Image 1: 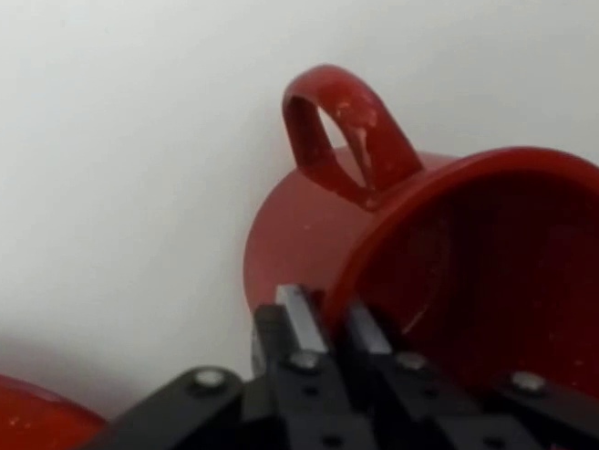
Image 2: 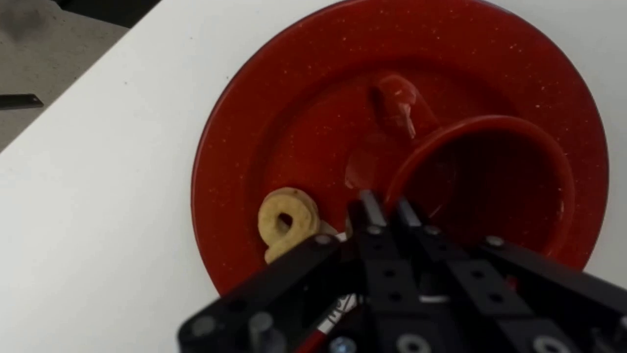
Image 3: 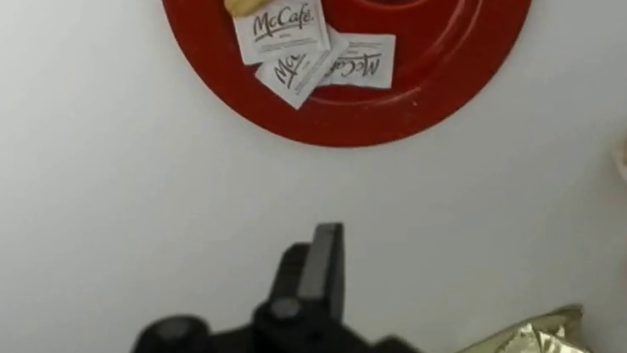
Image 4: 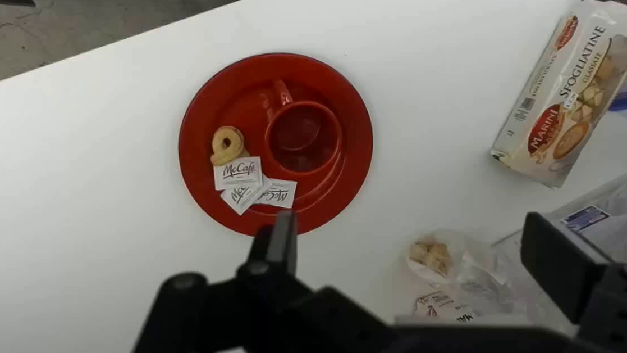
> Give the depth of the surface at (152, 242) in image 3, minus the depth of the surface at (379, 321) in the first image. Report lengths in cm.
39.5 centimeters
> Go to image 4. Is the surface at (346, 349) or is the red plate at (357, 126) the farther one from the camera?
the red plate at (357, 126)
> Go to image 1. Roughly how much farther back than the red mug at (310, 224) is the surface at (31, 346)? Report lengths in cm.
3.5 centimeters
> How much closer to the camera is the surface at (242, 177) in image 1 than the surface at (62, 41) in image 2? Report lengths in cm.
95.7 centimeters
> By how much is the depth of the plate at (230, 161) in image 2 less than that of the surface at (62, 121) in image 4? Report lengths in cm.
28.3 centimeters
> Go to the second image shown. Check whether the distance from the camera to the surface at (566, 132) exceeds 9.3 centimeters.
yes
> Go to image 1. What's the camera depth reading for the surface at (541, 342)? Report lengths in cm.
21.5 centimeters
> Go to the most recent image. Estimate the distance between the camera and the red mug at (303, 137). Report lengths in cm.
55.4 centimeters
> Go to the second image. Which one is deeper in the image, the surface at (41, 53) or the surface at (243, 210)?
the surface at (41, 53)
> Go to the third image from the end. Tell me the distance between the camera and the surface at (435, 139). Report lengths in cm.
15.1 centimeters
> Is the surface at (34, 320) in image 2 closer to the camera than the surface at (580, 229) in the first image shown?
no
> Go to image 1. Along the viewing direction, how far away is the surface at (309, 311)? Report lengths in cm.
15.5 centimeters
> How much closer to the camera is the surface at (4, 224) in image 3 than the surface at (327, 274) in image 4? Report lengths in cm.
11.8 centimeters
